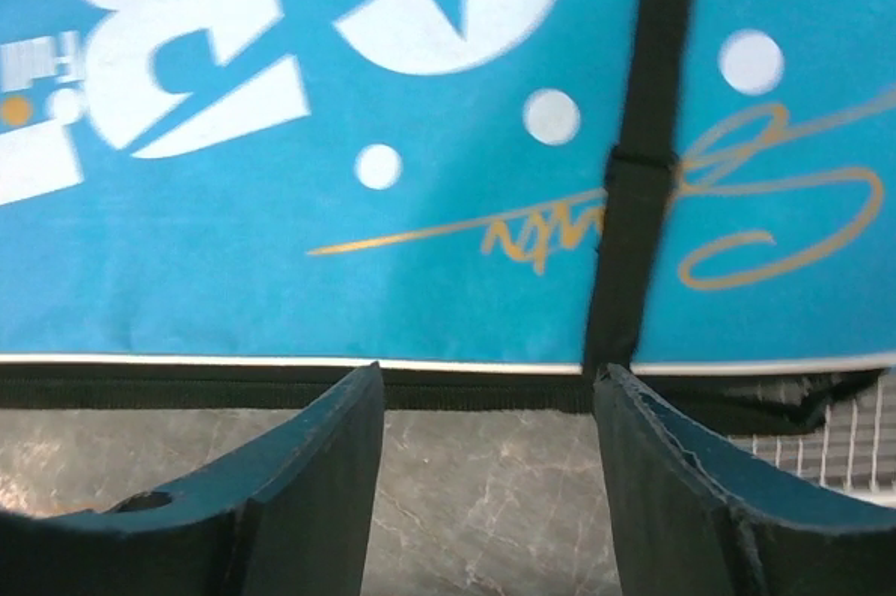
Which way should the camera pan to bring the blue cover near (231, 151) to the middle of the frame: right or left? Format: JSON
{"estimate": "left"}

Would a gripper nudging the blue cover near (231, 151) straight to the image's closest side edge push it left or right? Format: JSON
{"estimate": "left"}

